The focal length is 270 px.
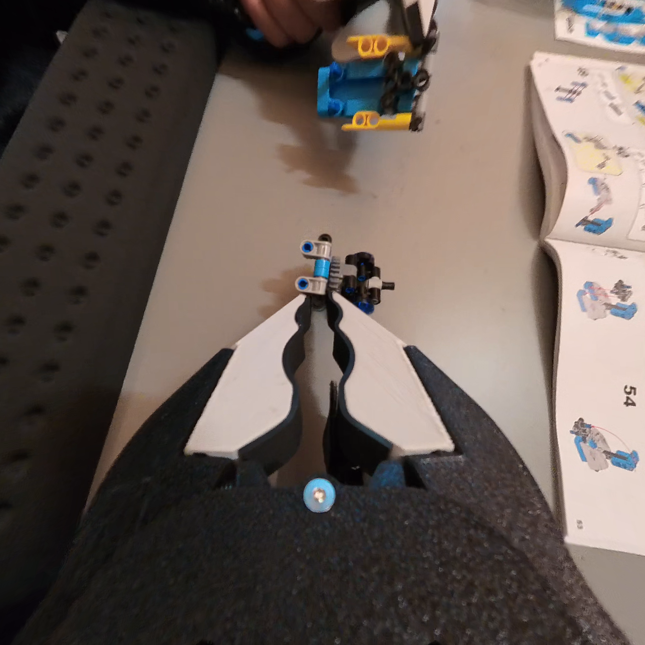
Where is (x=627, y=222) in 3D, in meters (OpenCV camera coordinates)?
(0.201, -0.066, 0.178)

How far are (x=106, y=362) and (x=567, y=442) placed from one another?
267 millimetres

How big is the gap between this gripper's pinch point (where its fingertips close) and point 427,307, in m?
0.07

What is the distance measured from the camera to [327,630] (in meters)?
0.04

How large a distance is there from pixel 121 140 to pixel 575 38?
15.40 inches

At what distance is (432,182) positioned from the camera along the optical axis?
0.20 m

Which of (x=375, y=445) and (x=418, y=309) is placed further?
(x=418, y=309)

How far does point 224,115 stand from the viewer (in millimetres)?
214

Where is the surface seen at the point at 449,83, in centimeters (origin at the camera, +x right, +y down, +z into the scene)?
(10.8, -20.1, 22.8)

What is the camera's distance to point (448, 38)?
24.2cm

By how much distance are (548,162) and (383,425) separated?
0.24 m

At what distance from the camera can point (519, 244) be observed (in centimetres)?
19.1

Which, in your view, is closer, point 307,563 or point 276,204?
point 307,563

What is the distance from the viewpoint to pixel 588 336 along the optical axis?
16.5 centimetres

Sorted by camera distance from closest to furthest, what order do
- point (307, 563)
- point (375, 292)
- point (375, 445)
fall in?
point (307, 563), point (375, 445), point (375, 292)

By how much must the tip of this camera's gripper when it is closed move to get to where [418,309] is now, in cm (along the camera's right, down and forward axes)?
(6.4, 0.6, 2.6)

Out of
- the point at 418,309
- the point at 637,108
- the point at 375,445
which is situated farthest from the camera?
the point at 637,108

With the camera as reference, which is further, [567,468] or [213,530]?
[567,468]

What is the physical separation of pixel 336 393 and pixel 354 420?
0.307 feet

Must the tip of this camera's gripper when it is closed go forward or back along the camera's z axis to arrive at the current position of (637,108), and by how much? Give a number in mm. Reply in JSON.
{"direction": "forward", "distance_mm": 60}

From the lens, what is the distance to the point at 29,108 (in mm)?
174

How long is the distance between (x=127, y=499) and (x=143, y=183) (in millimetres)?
188

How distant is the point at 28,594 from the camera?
0.412 feet

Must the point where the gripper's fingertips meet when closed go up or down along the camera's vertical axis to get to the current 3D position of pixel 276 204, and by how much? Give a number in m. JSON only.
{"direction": "up", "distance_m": 0.070}

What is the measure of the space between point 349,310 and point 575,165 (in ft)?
0.64

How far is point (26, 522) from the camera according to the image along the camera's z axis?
0.13 metres

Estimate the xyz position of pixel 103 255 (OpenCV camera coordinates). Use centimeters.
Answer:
(-12.9, -4.0, 15.9)
